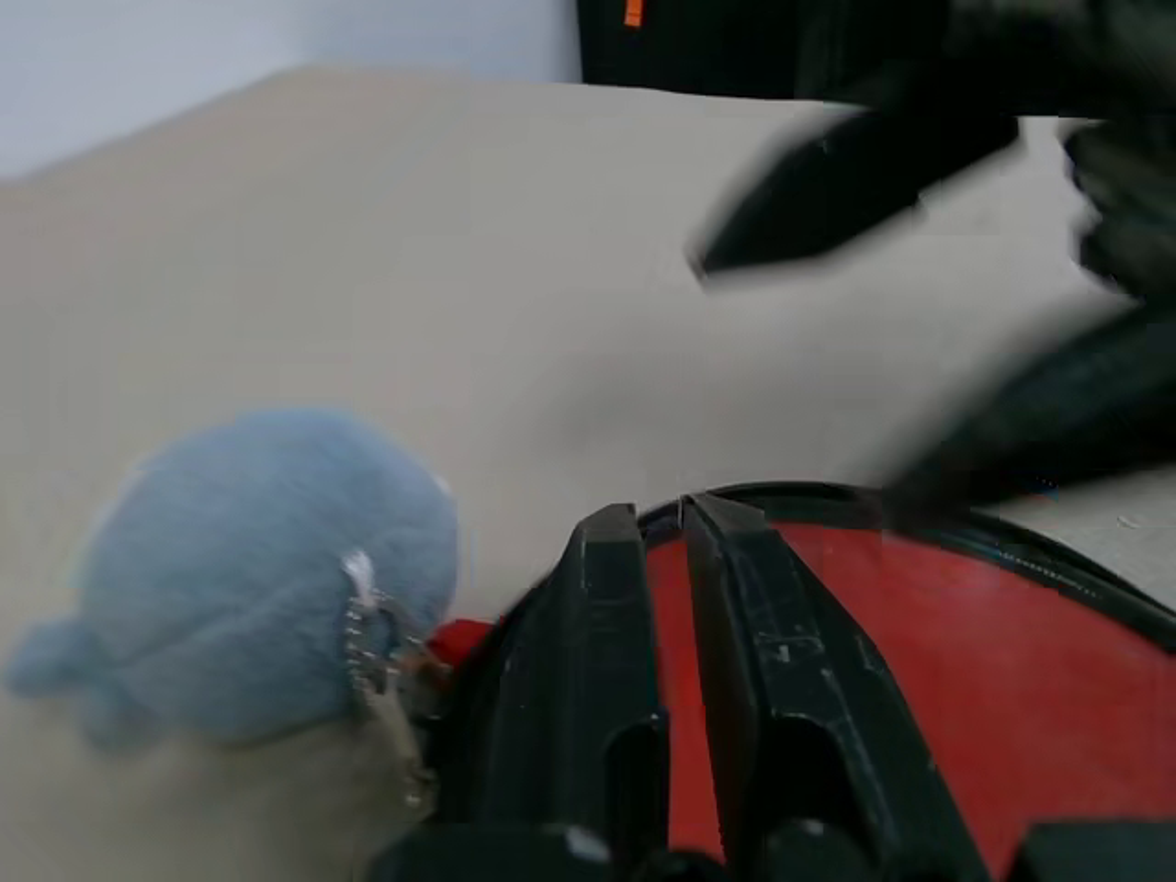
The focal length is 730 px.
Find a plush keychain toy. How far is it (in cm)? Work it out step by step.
Position in the image: (247, 559)
Opposite edges: (111, 507), (364, 671)
Span in the image = √((364 − 111)² + (671 − 507)²) = 302 px
Real span ≈ 6.3 cm
Distance = focal length × real span ÷ span in the image = 730 × 6.3 ÷ 302 = 15.2 cm
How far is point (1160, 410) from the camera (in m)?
0.093
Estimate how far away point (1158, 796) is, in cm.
14.3
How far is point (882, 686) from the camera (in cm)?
6.4
